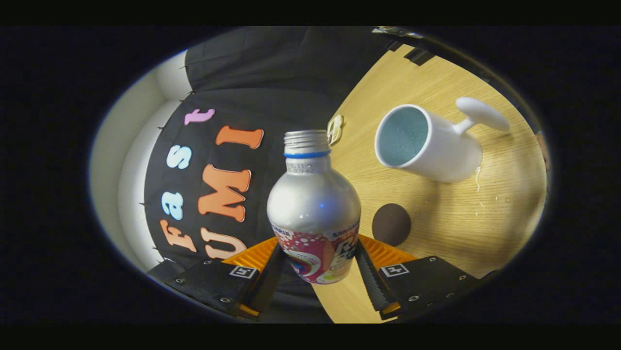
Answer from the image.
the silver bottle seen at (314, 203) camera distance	84 mm.
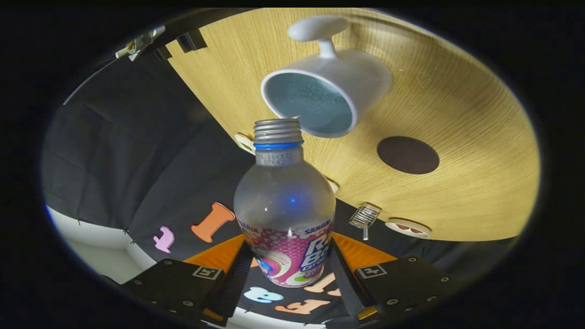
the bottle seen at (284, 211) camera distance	84 mm.
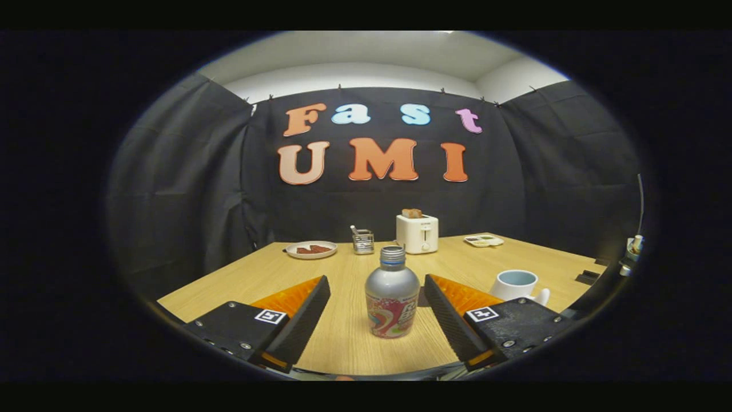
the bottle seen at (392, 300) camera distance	185 mm.
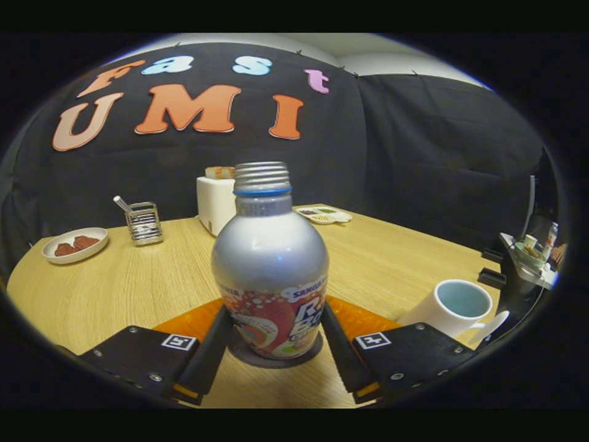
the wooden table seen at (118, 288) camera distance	166 mm.
